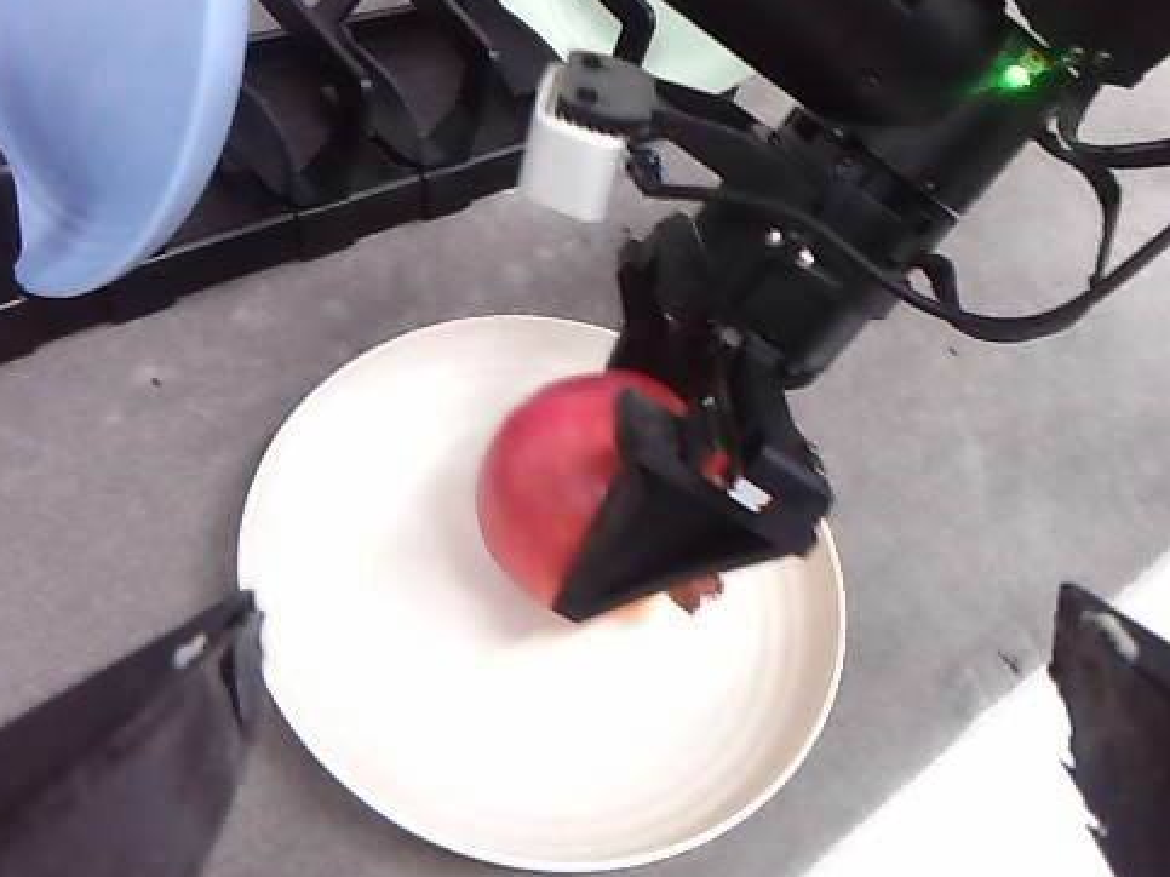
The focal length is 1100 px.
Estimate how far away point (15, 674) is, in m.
0.32
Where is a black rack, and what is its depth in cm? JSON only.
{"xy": [342, 139], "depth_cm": 43.2}
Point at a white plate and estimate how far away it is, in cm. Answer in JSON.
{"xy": [529, 740], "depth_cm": 35.1}
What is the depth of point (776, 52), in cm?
28.3
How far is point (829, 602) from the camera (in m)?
0.39
